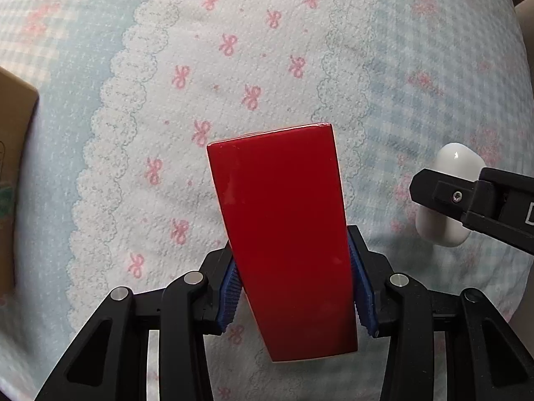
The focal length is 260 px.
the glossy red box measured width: 39 mm
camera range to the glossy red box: 81 mm
